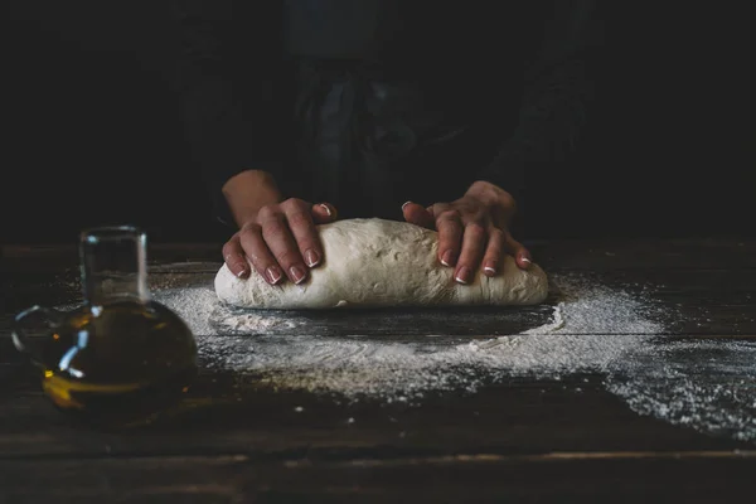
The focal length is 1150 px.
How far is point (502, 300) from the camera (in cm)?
115.7
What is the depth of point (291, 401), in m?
0.906
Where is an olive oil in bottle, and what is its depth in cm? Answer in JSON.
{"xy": [112, 338], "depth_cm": 84.7}
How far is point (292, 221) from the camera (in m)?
1.184
